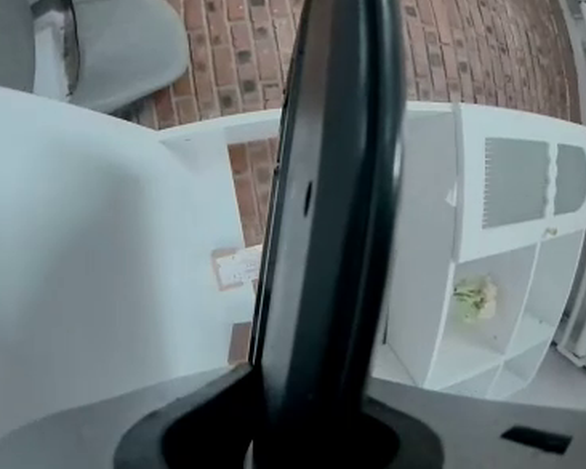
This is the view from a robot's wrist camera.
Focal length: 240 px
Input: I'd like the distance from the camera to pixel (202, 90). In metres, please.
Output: Depth: 0.583 metres.
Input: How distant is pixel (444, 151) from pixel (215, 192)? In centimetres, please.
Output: Roughly 51.3 centimetres.
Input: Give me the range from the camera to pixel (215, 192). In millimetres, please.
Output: Estimated at 574 millimetres.
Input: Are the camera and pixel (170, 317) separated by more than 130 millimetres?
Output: Yes.
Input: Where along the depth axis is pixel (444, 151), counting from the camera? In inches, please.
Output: Maybe 17.0 inches.
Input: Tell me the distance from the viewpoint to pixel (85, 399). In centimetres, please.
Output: Looks like 11.9 centimetres.
